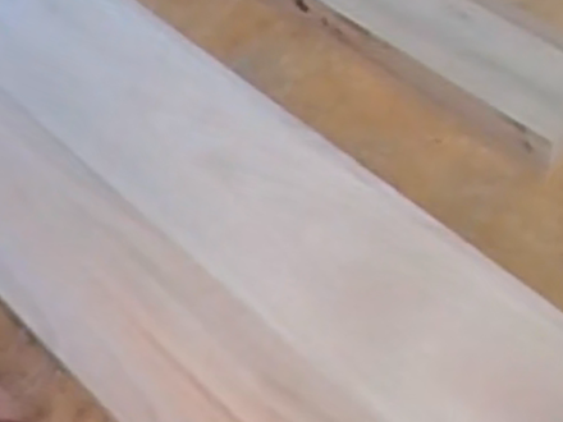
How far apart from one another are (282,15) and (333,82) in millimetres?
65

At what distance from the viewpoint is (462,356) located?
0.451 meters

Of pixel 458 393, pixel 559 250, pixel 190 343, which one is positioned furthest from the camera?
pixel 559 250

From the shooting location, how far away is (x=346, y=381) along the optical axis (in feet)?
1.541

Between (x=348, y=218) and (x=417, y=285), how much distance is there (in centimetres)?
5.1

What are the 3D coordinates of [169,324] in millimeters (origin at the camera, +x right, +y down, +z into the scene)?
(-57, 58, 498)

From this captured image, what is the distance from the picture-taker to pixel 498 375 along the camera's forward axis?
0.440 metres

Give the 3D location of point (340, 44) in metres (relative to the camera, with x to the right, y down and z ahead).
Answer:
(0.039, -0.110, 0.623)

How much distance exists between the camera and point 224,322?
0.496m

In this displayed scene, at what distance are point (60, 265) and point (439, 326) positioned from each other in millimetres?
205

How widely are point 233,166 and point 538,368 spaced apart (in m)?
0.198

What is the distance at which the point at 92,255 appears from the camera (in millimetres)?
523

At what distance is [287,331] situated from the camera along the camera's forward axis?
495mm

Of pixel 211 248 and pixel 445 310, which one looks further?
pixel 211 248

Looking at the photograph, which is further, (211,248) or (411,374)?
(211,248)

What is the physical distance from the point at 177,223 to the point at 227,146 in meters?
0.053

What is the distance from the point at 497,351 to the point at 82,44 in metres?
0.310

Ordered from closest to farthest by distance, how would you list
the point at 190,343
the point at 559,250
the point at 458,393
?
the point at 458,393 → the point at 190,343 → the point at 559,250

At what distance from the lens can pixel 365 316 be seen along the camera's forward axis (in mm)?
483

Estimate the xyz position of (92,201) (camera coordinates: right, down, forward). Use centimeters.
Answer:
(-10.6, -0.6, 54.6)

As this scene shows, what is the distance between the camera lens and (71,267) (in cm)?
52.0

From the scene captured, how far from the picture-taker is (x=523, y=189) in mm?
574

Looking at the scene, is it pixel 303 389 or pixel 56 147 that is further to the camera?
pixel 56 147
